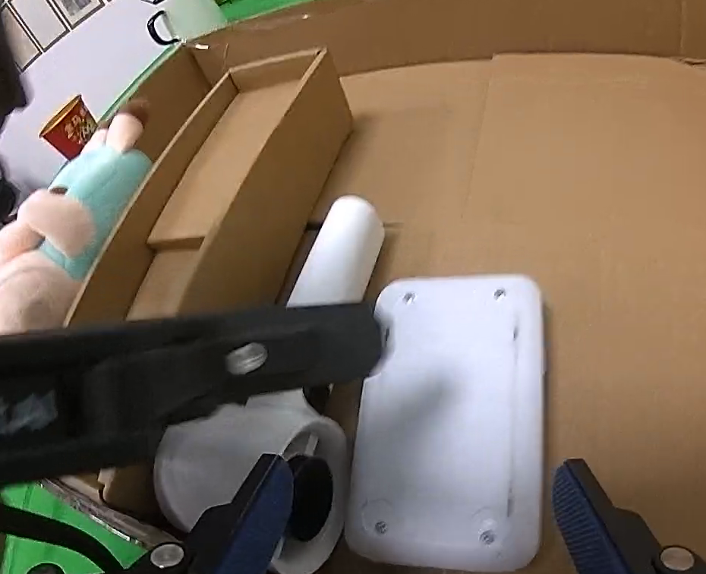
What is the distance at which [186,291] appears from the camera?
0.170 metres

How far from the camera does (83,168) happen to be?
0.230 m

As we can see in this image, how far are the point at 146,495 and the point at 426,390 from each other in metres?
0.109

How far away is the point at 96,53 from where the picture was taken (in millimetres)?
1425

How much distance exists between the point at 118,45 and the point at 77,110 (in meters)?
1.233

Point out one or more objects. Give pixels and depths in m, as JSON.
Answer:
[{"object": "white mug", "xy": [190, 14], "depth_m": 0.593}, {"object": "red cup", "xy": [73, 132], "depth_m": 0.480}, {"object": "plush doll", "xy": [69, 231], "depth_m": 0.208}, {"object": "narrow cardboard tray", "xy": [266, 178], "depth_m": 0.215}, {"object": "white hair dryer", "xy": [212, 461], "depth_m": 0.138}]

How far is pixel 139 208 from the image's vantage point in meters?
0.234

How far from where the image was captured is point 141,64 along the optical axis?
1.437 meters

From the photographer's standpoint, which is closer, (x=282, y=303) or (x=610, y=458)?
(x=610, y=458)

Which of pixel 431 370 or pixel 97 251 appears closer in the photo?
pixel 431 370

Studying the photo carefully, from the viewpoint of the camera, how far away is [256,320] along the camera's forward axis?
92mm

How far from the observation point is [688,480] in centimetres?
12.2

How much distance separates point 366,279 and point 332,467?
0.277 ft

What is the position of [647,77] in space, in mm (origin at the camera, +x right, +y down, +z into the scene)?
(184, -144, 240)

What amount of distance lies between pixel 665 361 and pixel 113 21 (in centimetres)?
178.8

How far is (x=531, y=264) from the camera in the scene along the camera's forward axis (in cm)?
19.7

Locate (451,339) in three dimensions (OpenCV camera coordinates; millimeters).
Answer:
(34, 18, 161)

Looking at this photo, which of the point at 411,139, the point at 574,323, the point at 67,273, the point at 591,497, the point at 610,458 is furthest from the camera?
the point at 411,139
